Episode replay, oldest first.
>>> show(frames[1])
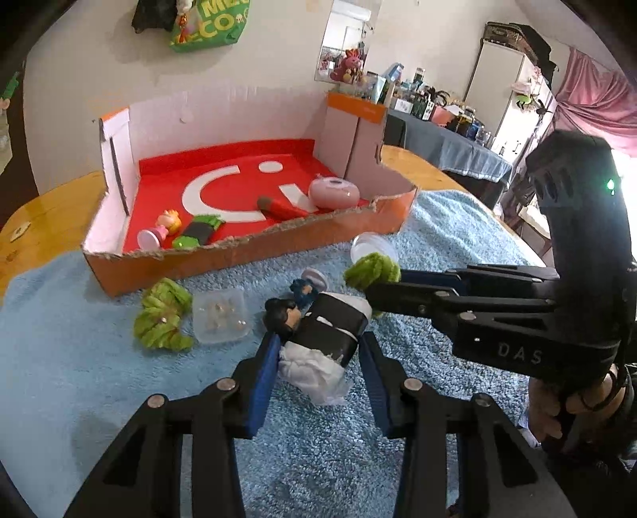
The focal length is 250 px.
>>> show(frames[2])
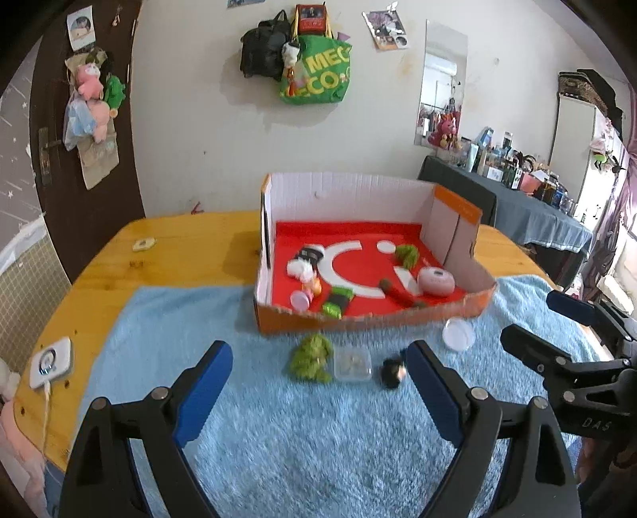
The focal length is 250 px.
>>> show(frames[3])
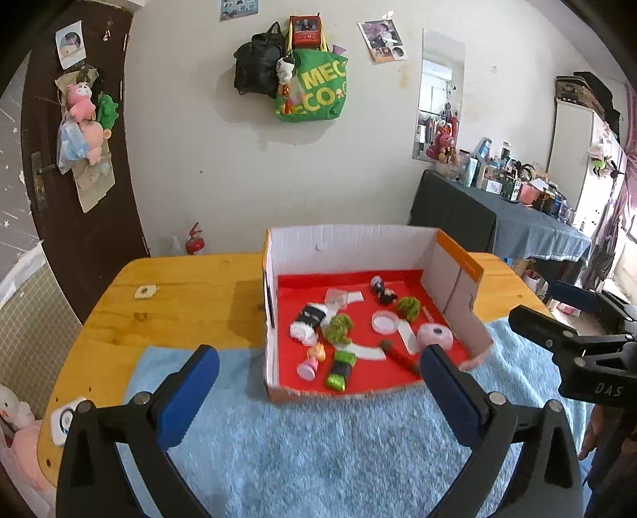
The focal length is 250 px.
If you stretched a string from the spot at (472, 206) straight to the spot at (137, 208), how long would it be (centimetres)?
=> 194.1
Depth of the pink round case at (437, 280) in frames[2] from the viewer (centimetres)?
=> 28.2
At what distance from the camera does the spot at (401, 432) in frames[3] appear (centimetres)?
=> 21.6
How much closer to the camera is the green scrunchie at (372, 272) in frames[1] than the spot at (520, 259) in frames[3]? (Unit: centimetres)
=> 76.5
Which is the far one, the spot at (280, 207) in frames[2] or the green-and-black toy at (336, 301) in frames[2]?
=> spot at (280, 207) in frames[2]
